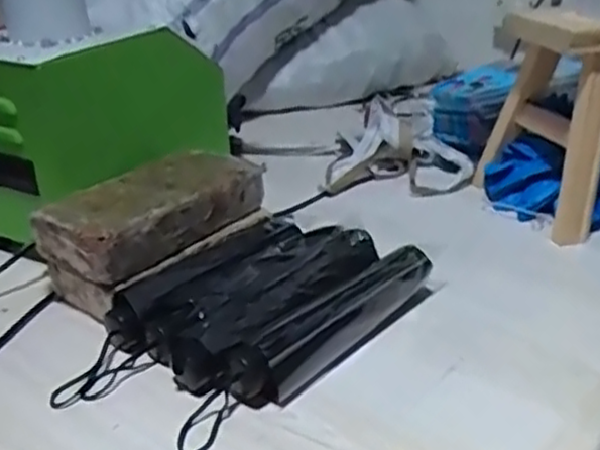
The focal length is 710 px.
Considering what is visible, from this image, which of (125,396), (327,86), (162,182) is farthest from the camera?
(327,86)

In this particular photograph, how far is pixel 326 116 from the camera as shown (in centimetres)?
130.2

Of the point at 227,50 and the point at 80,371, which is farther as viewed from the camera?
the point at 227,50

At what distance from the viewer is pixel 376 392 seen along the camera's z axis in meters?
0.582

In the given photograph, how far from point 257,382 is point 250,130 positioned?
729mm

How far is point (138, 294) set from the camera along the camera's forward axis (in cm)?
65.2

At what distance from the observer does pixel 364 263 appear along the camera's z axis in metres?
0.690

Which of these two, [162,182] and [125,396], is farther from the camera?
[162,182]

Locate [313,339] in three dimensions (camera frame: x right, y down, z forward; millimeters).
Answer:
(11, 95, 587)

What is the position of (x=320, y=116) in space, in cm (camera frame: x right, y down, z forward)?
(3.6, -19.5, 130.3)

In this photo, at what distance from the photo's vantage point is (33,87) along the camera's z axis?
0.688 m

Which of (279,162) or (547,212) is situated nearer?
(547,212)

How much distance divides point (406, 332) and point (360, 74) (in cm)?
77.6

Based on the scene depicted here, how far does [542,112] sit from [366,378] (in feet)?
1.563

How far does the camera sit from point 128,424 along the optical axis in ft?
1.811

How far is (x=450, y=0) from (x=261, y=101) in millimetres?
483

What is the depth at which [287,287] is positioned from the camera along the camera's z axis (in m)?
0.654

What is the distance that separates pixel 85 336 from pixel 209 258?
5.47 inches

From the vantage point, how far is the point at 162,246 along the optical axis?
0.691 meters

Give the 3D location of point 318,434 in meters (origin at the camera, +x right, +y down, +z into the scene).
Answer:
(0.014, 0.164, 0.547)

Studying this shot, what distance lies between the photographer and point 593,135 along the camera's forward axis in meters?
0.781

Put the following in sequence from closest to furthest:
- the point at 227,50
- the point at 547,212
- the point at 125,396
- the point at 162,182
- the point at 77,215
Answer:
the point at 125,396
the point at 77,215
the point at 162,182
the point at 547,212
the point at 227,50

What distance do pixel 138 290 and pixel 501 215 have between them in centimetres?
46.1
